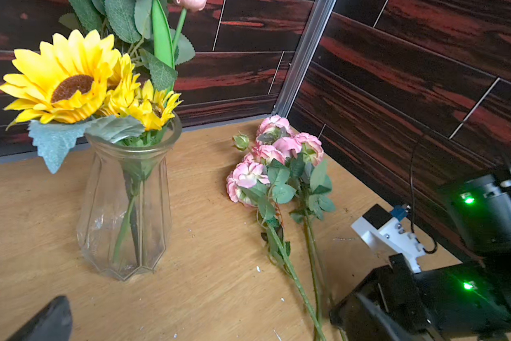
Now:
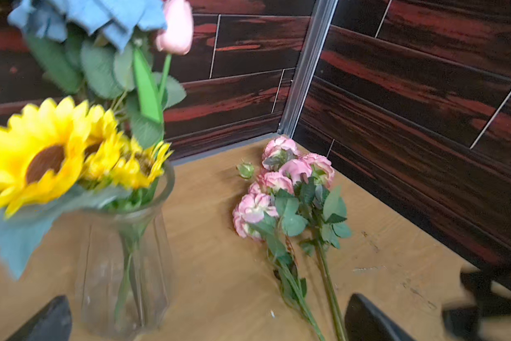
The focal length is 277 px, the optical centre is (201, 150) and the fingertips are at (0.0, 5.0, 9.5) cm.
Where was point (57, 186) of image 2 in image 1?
[86, 104]
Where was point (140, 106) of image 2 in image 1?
[155, 54]
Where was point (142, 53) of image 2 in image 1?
[161, 4]
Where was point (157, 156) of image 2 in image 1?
[168, 103]
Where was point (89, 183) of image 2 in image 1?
[107, 116]
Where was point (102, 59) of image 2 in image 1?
[123, 4]
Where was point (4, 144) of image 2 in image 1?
[35, 65]
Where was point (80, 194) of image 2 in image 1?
[99, 122]
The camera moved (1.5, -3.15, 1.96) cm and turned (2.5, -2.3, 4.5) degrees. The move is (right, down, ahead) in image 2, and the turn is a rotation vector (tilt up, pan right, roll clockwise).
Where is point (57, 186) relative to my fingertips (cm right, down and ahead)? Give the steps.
Same point in image 1: (86, 104)
Lens distortion: small, but non-square pixels can throw off triangulation
Depth by eye ≈ 15.9 cm
Right of the camera ≈ -8.3 cm
Down from the camera ≈ 1.9 cm
Offset = (right, down, depth) − fingertips = (-8.3, 1.9, 15.9) − (0.0, 5.0, 9.5) = (-8.3, -3.1, 6.4) cm
Between the fingers? no
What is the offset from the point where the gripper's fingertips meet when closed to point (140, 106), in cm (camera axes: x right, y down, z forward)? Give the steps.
Same point in image 1: (155, 54)
Lens distortion: small, but non-square pixels can throw off triangulation
Depth by eye ≈ 23.9 cm
Right of the camera ≈ -5.4 cm
Down from the camera ≈ -3.5 cm
Offset = (right, down, depth) − fingertips = (-5.4, -3.5, 23.9) − (0.0, 5.0, 9.5) = (-5.4, -8.5, 14.4) cm
Between the fingers? no
